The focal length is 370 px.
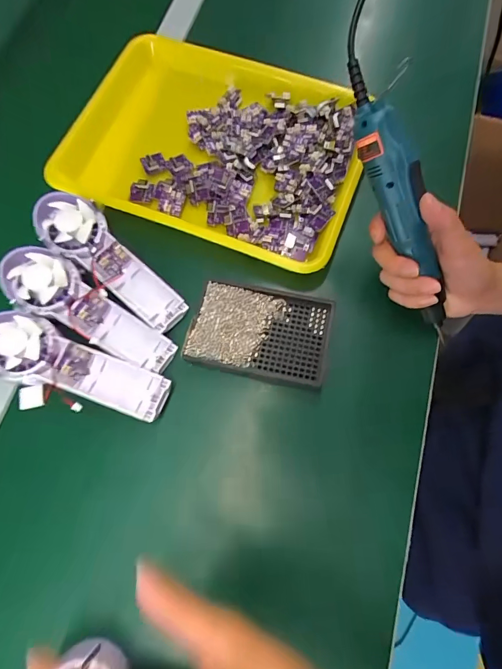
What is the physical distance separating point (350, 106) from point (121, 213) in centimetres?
29.1

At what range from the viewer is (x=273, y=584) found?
45.8cm

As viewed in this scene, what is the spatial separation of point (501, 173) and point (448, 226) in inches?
33.31

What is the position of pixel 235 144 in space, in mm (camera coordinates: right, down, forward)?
(-18, -218, 428)

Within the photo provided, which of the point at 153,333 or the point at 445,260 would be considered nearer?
the point at 445,260

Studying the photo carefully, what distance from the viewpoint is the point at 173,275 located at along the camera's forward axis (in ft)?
1.383

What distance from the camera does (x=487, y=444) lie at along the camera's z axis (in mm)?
401

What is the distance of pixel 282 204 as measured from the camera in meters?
0.416

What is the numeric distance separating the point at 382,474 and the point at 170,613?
352mm

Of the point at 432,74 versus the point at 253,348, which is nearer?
the point at 253,348

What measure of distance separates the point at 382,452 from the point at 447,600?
0.163 metres

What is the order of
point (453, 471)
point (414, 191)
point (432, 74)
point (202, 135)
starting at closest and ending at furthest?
point (414, 191) → point (453, 471) → point (202, 135) → point (432, 74)

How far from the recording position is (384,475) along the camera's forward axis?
0.487m

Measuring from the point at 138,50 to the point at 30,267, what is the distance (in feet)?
1.131

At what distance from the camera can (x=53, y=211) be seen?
0.388m

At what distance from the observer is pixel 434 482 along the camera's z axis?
1.316 feet

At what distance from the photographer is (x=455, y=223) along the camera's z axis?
0.304 meters

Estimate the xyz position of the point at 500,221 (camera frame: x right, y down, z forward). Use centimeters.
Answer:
(70.3, -31.8, 103.6)

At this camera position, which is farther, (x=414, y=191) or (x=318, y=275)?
(x=318, y=275)

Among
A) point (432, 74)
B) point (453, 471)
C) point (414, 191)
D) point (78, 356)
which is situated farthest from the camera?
point (432, 74)

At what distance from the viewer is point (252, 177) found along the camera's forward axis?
1.387 feet

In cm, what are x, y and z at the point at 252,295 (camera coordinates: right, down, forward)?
(0.2, -4.0, 38.2)

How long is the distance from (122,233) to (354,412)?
36.3cm
